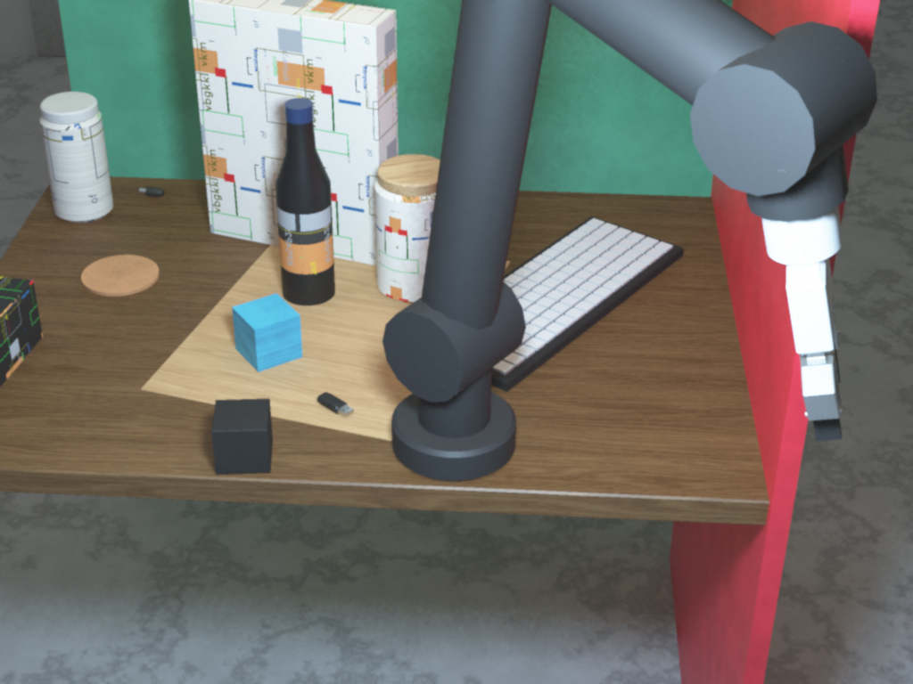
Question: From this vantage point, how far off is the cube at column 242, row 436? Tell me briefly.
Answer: 137 centimeters, roughly.

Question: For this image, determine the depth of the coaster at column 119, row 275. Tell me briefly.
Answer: Roughly 169 centimeters.

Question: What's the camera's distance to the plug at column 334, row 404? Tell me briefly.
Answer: About 147 centimeters.

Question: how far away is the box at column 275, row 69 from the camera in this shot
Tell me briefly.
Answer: Around 163 centimeters.

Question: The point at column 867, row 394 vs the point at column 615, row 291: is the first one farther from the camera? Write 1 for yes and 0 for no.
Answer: 1

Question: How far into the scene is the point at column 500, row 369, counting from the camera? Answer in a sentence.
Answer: The depth is 151 centimeters.

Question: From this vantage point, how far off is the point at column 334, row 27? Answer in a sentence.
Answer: It's 158 centimeters away.

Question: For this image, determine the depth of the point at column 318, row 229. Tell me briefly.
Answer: Roughly 160 centimeters.

